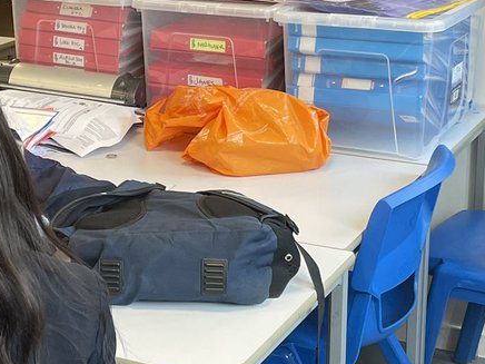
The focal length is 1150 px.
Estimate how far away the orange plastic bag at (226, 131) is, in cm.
245.5
